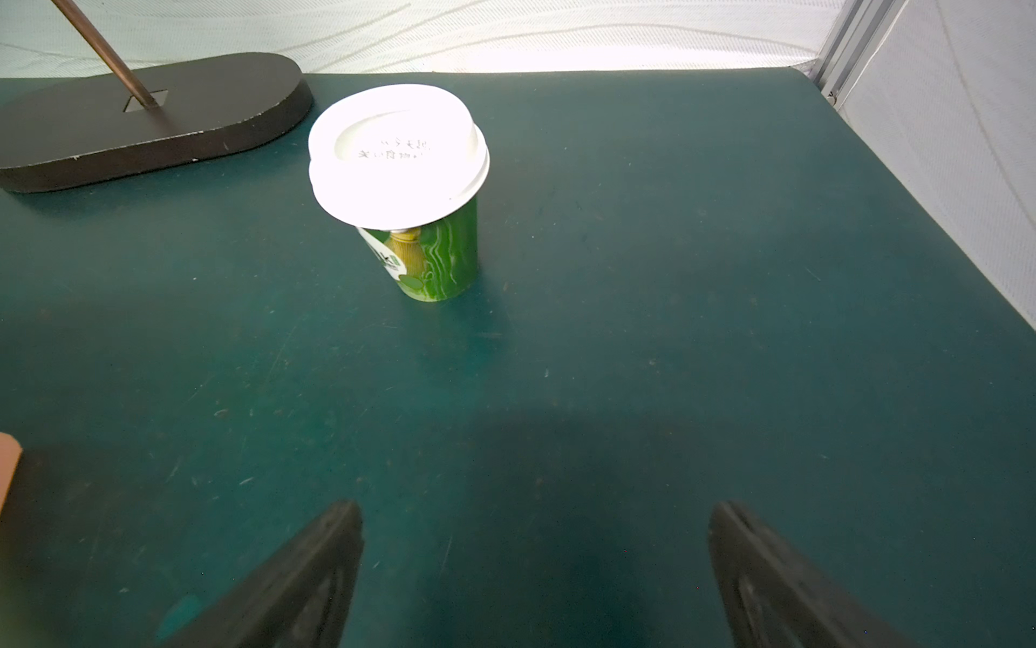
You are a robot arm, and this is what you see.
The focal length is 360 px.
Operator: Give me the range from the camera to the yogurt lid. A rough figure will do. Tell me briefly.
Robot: Its depth is about 154 millimeters.
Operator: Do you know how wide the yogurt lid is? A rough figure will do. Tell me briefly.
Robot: Approximately 72 millimeters.
